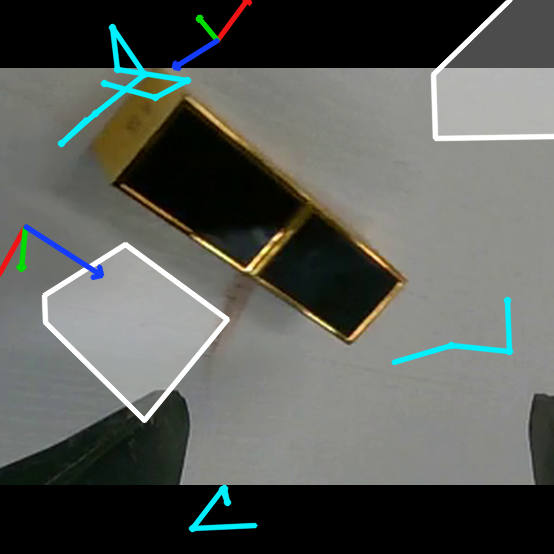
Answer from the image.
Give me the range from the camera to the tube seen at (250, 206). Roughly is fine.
Its depth is about 16 cm.
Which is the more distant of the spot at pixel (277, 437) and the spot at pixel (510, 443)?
That's the spot at pixel (510, 443).
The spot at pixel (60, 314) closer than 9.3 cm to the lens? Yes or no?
No
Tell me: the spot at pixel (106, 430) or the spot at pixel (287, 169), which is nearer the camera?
The spot at pixel (106, 430), I think.
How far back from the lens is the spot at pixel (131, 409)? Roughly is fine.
Its depth is about 13 cm.
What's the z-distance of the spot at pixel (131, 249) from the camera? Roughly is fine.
Roughly 18 cm.
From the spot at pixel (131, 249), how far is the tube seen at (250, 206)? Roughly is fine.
Close to 3 cm.
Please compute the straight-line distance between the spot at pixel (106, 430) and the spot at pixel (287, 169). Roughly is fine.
Around 8 cm.
